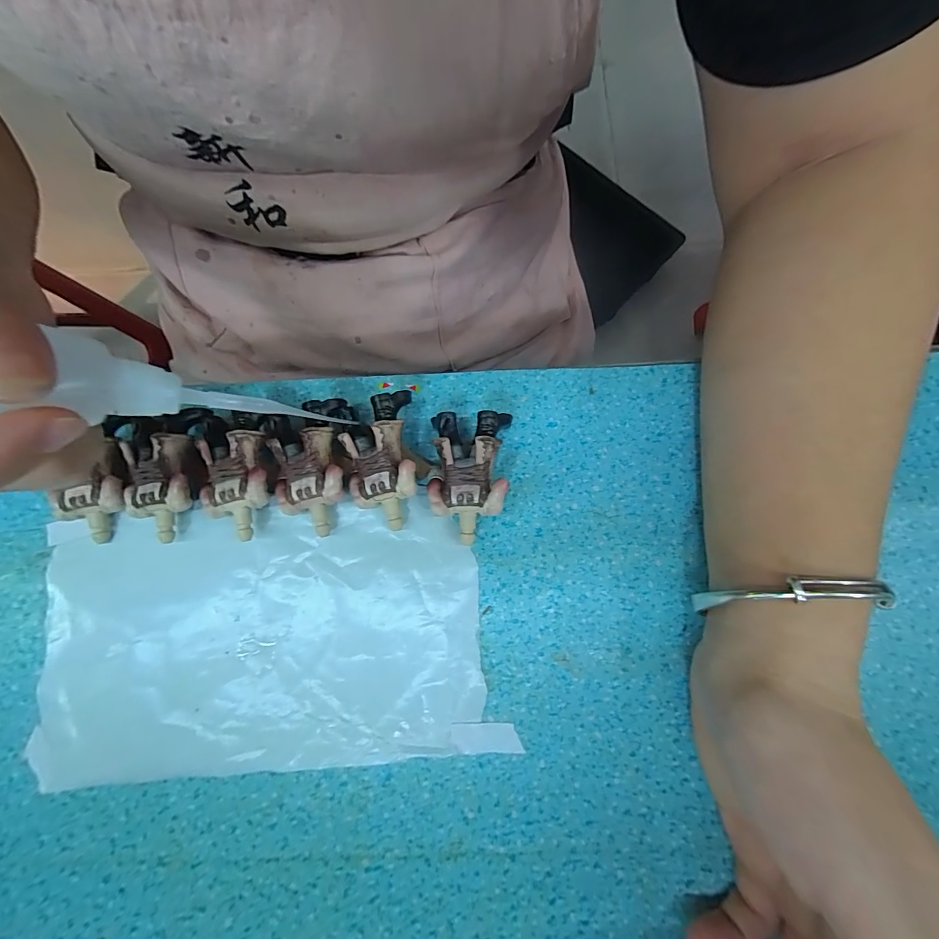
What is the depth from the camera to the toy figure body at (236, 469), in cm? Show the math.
Edges: (233, 413), (246, 541)
Actual size across the view ≈ 6.0 cm
Apparent size = sqrt((246 - 233)^2 + (541 - 413)^2) = 129 px
Focal length ≈ 410 px
Distance from the camera = focal length * actual size / apparent size = 410 * 6.0 / 129 = 19.1 cm
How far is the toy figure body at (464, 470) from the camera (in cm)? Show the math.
Edges: (479, 411), (470, 545)
Actual size across the view ≈ 6.2 cm
Apparent size = sqrt((479 - 470)^2 + (545 - 411)^2) = 134 px
Distance from the camera = focal length * actual size / apparent size = 410 * 6.2 / 134 = 19.0 cm
